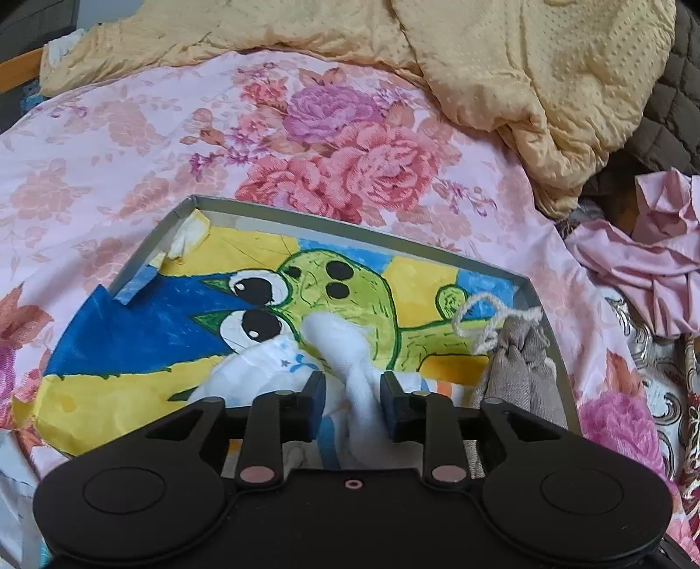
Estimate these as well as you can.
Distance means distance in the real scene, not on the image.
How far is the spot at pixel column 350, row 124 to the spot at pixel column 99, row 235? A rough figure will do. Answer: 13 inches.
what is distance of the spot at pixel column 99, row 235 to the camera
A rough figure will do. Answer: 8 inches.
Roughly how far is the spot at pixel column 249, row 69 from the spot at pixel column 274, row 195 in the actual scene? A rough figure will do. Answer: 9 inches.
Estimate, in the real 3D scene, the distance from the spot at pixel column 239, row 161 to the spot at pixel column 519, row 79. A rough figure will do. Answer: 19 inches.
quick q: the spot at pixel column 350, row 124 farther from cam than the spot at pixel column 219, row 502? Write 1 for yes and 0 for no. Answer: 1
Range to the spot at pixel column 239, row 161? A rough figure will do. Answer: 14 inches.
In terms of distance from the camera, does the spot at pixel column 274, row 195 exceed the spot at pixel column 519, row 79? Write 1 for yes and 0 for no. Answer: 0
depth from camera for the spot at pixel column 249, row 69
A rough figure will do. Answer: 15 inches.
